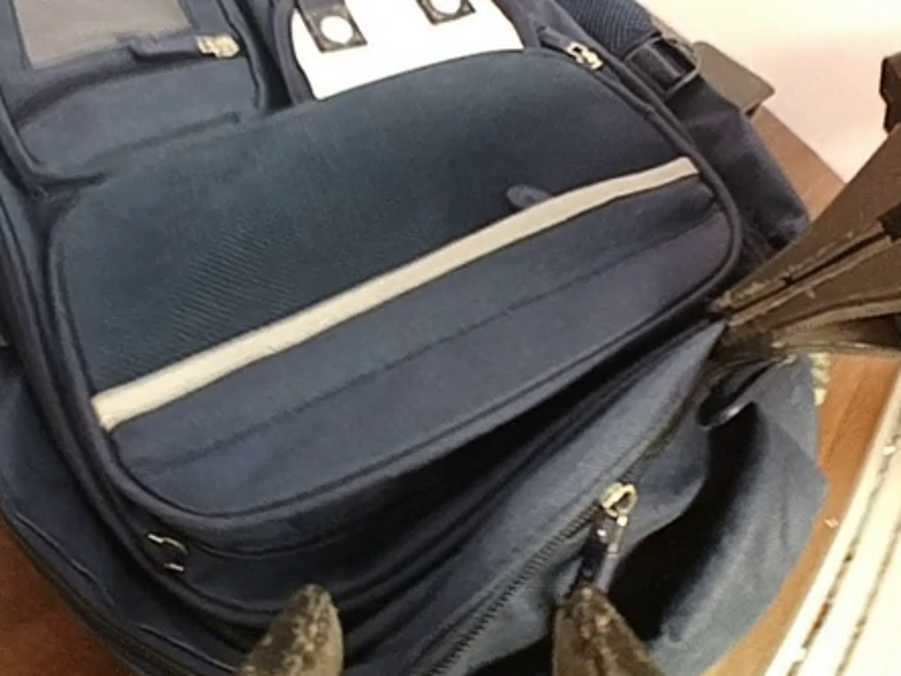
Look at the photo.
Lateral offset, tool tip to the metal zip slider at pixel x=619, y=498 (centimetres)? 4.2cm right.
What's the forward offset of the metal zip slider at pixel x=619, y=498 from the fingertips along the tool axis (centimetres)? ~5.5cm.
